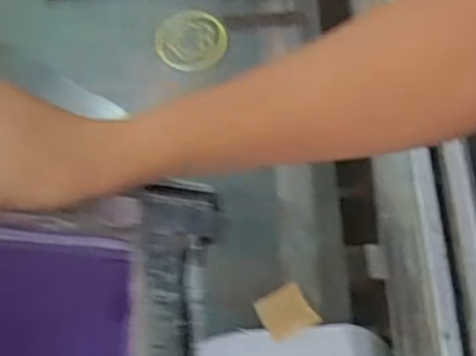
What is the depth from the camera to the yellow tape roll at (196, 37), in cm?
80.6
